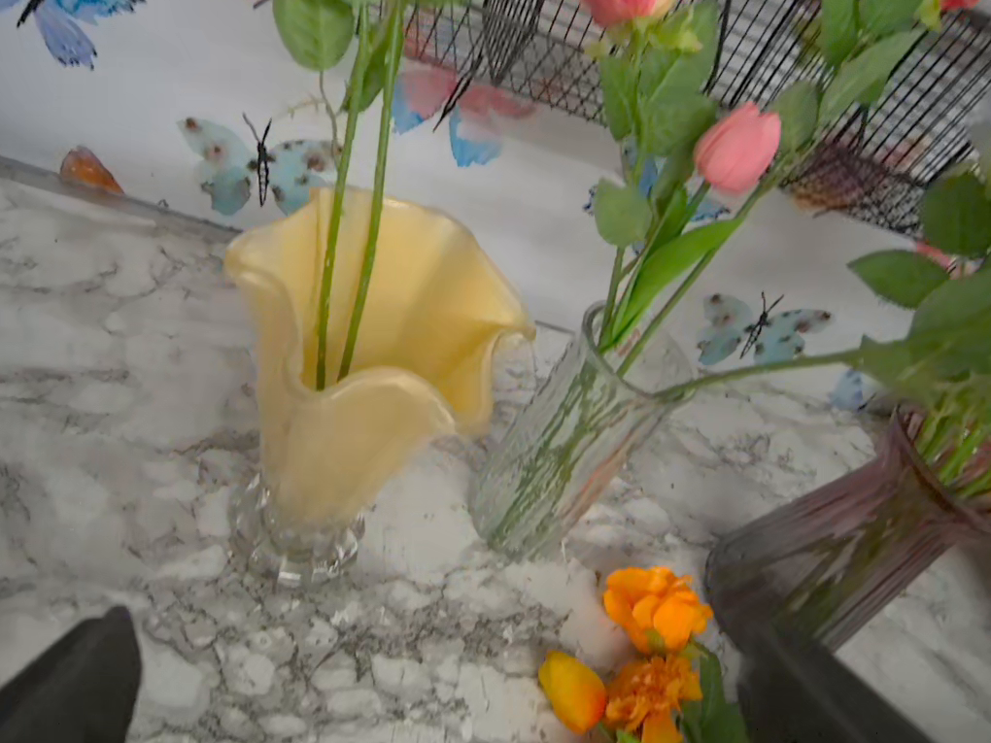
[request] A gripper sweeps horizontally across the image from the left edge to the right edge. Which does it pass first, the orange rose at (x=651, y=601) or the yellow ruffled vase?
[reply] The yellow ruffled vase
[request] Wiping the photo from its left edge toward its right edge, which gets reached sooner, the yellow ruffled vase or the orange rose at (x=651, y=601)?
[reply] The yellow ruffled vase
